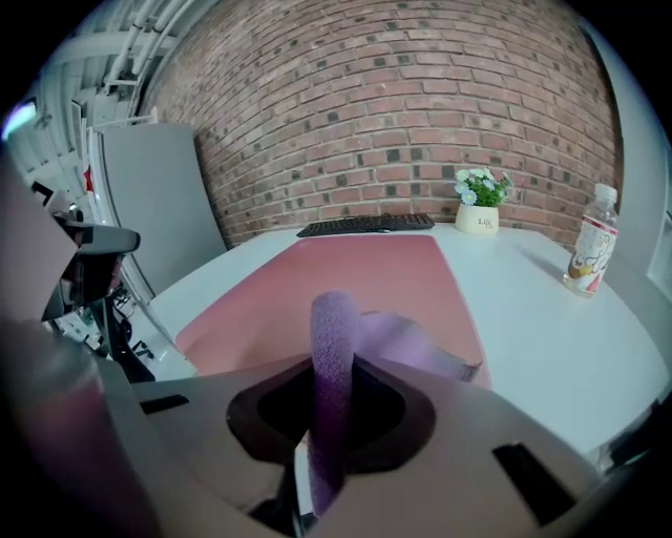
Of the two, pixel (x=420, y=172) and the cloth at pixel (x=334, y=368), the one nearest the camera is the cloth at pixel (x=334, y=368).
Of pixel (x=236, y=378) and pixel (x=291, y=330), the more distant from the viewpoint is pixel (x=291, y=330).
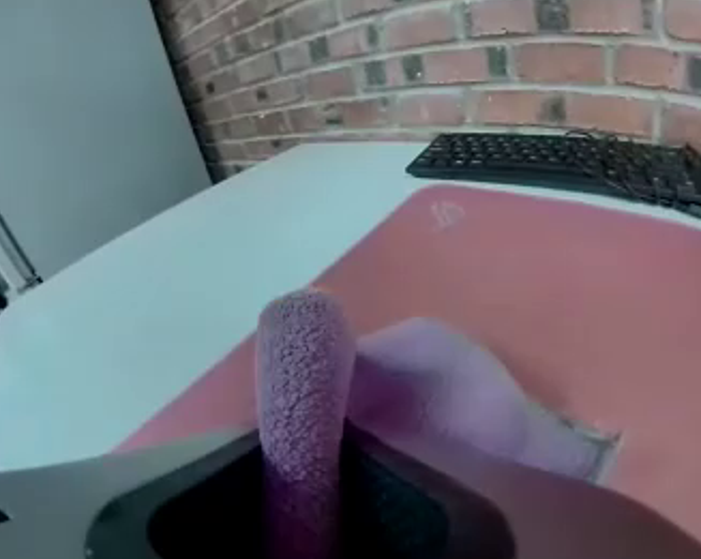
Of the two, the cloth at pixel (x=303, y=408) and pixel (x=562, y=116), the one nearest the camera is the cloth at pixel (x=303, y=408).
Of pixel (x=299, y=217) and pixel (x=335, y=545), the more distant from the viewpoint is pixel (x=299, y=217).
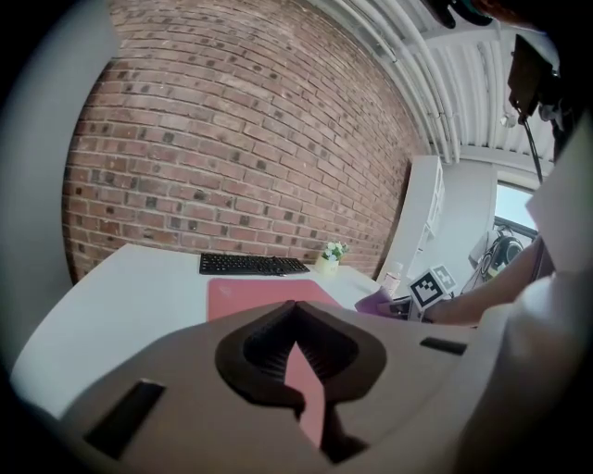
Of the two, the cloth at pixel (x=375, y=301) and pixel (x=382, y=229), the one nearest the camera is the cloth at pixel (x=375, y=301).
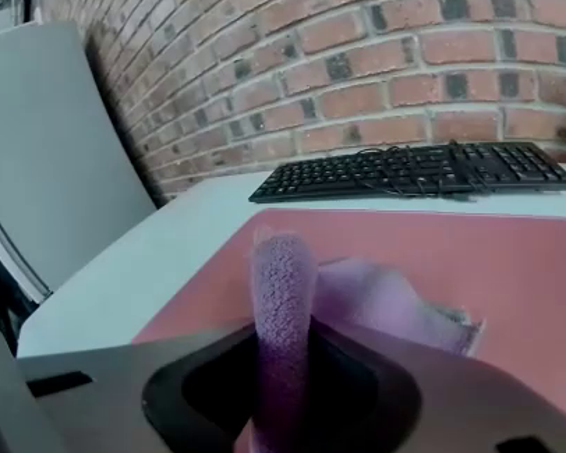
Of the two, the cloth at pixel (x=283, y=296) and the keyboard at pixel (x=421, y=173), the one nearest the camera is the cloth.
